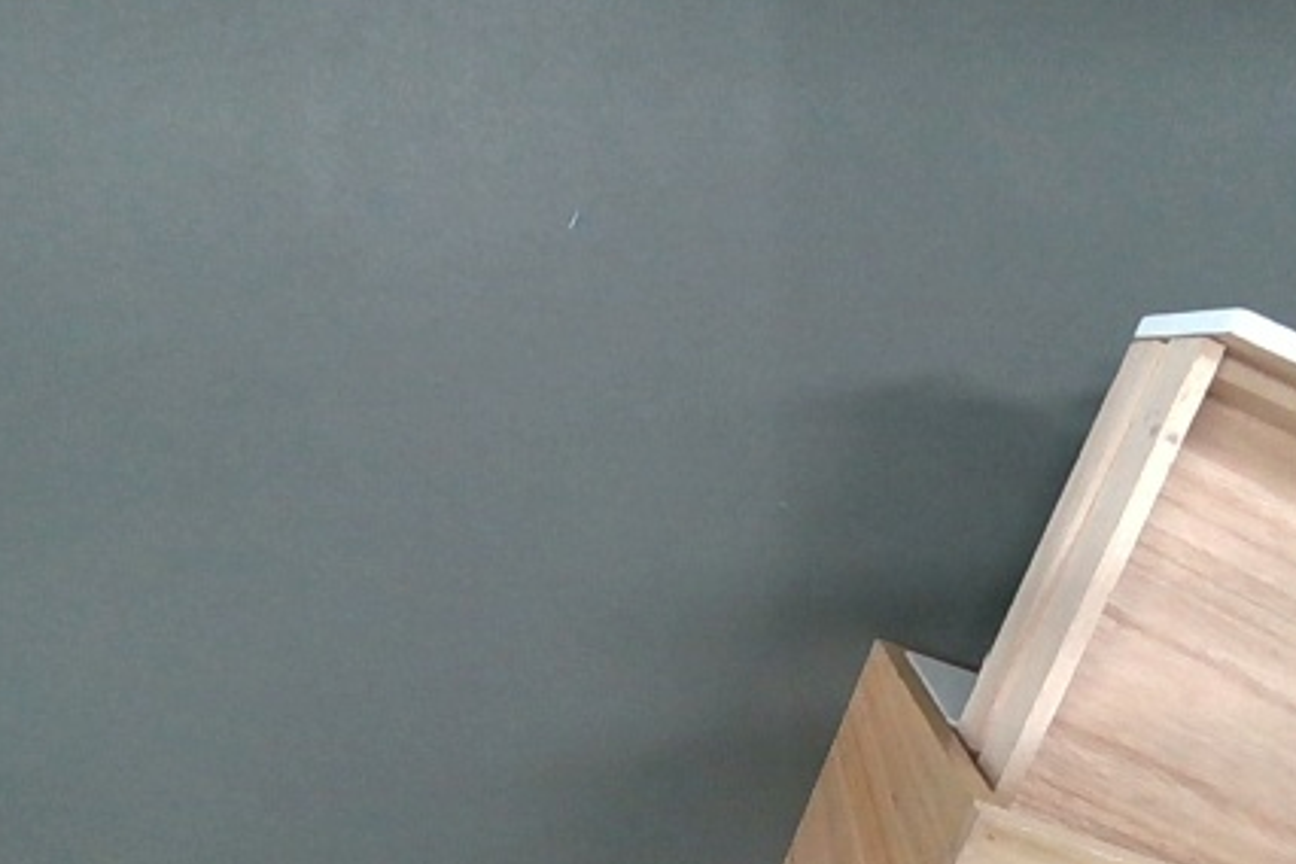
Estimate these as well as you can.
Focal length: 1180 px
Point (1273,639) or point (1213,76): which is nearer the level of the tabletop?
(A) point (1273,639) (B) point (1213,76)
B
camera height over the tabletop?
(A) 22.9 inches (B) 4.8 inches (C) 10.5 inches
A
